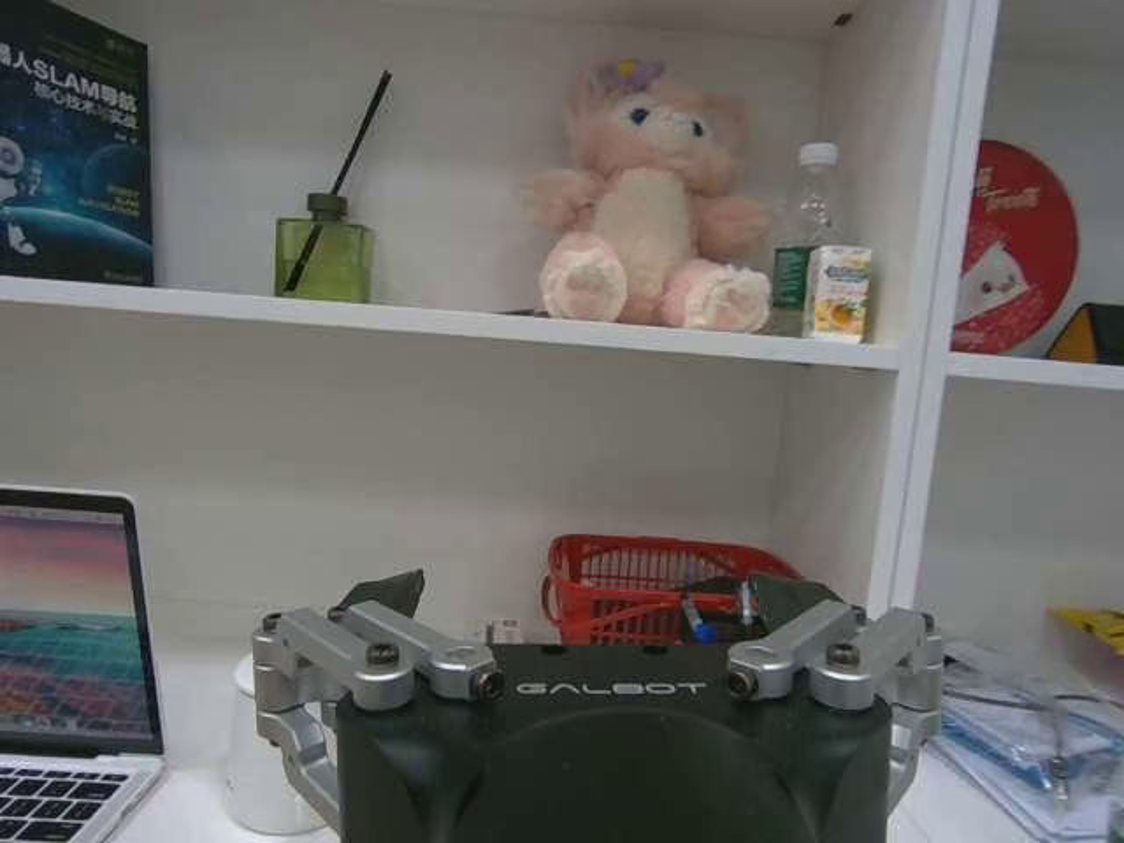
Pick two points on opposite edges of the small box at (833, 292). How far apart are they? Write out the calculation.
Real size ≈ 4.8 cm
Edges: (806, 290), (867, 296)
Size in the image = sqrt((867 - 806)^2 + (296 - 290)^2) = 61 px
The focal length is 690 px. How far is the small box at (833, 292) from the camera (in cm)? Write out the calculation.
Depth = focal length * real size / size in the image = 690 * 4.8 / 61 = 54.3 cm
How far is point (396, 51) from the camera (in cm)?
71.3
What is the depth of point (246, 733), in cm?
42.1
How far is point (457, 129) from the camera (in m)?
0.726
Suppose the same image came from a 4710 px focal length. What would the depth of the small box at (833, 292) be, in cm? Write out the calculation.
Depth = focal length * real size / size in the image = 4710 * 4.8 / 61 = 370.6 cm
